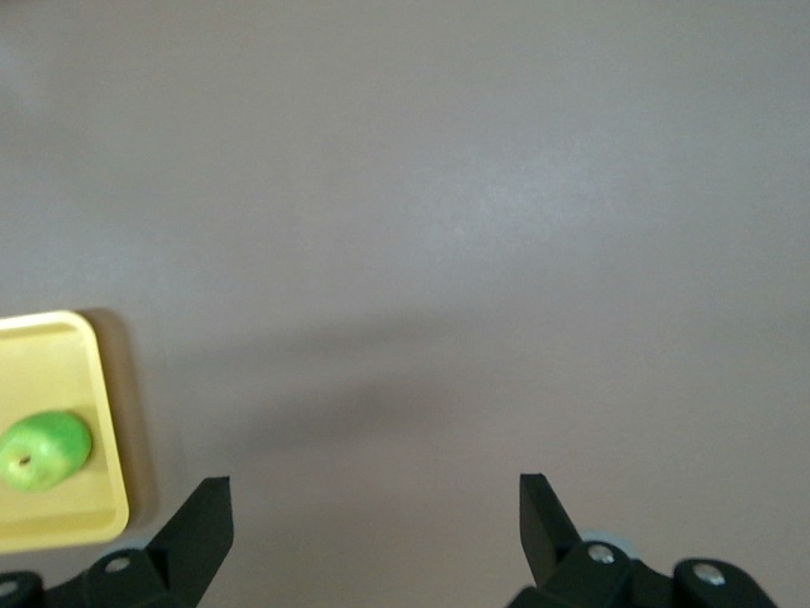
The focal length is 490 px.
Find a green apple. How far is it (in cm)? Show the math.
Location: (46, 446)
Edge pixels: (46, 412), (46, 489)
Apparent size = 489 - 412 = 77 px
True size ~ 8.0 cm
Distance = focal length * true size / apparent size = 490 * 8.0 / 77 = 50.9 cm
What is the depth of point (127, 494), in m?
0.555
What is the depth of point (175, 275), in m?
0.543
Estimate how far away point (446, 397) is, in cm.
53.7
